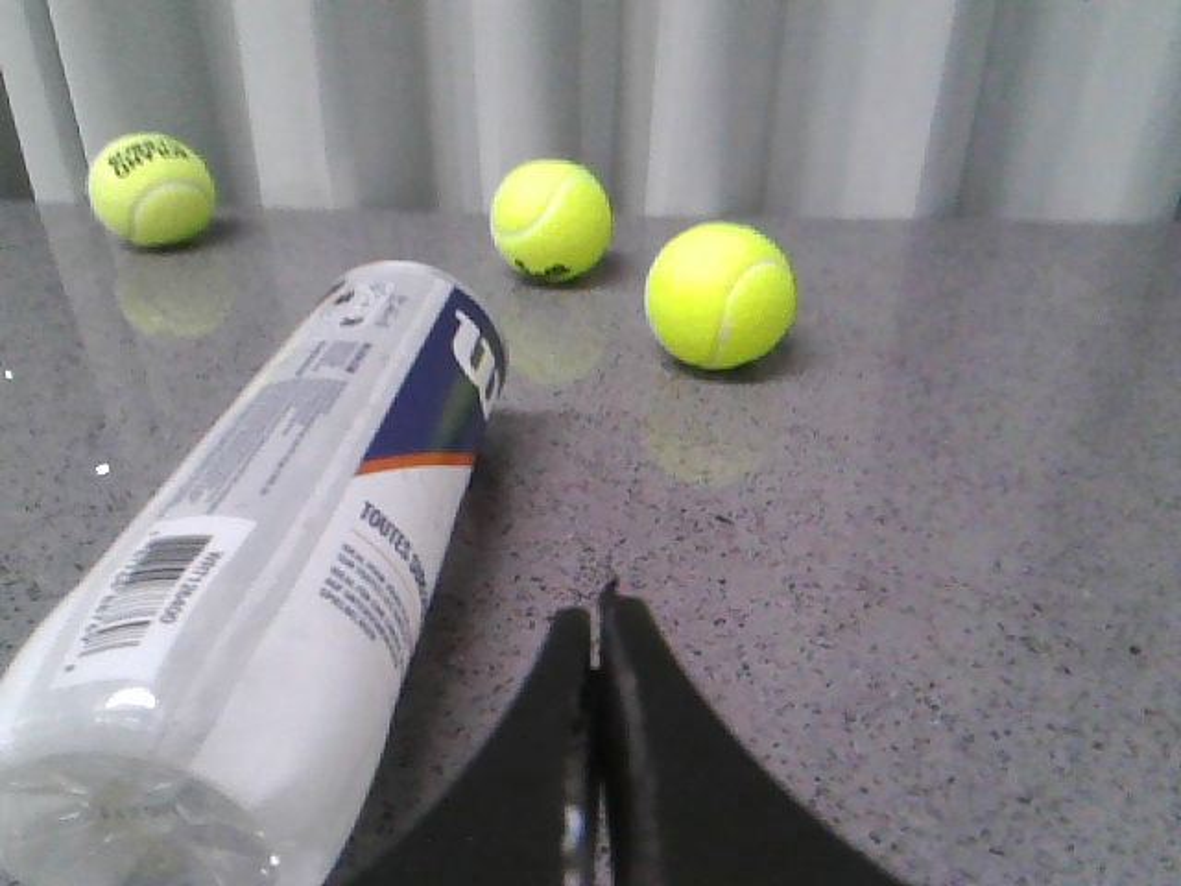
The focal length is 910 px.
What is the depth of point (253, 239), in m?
0.579
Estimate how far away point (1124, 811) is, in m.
0.218
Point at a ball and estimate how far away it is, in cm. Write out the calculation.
Location: (550, 211)
Endpoints: (489, 220), (611, 220)
Size in pixels = 611 - 489 = 122 px
Real size: about 6.7 cm
Depth = focal length * real size / size in pixels = 910 * 6.7 / 122 = 50.0 cm
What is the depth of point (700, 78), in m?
0.587
